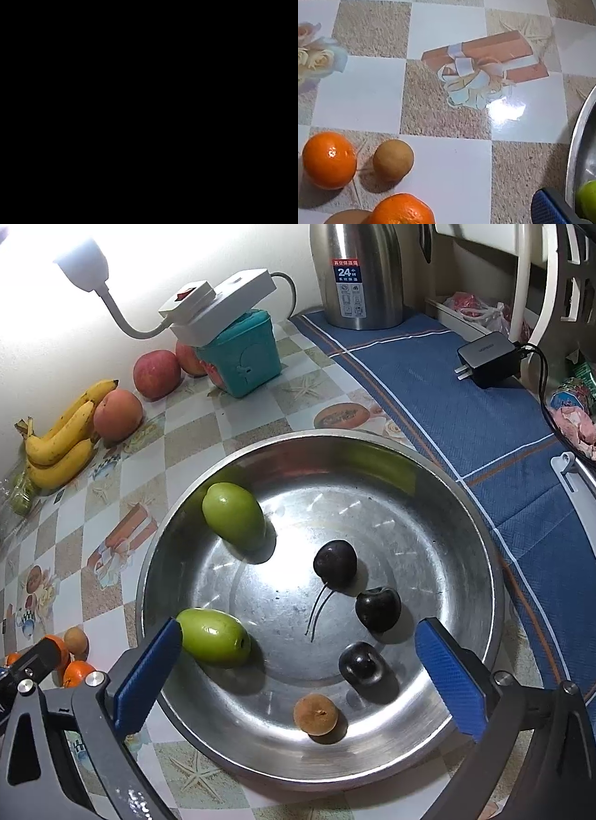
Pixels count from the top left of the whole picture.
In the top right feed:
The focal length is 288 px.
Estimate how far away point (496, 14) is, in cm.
24.7
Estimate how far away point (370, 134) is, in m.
0.205
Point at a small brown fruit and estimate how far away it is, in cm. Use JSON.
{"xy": [393, 161], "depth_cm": 17.6}
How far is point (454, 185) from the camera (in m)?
0.190
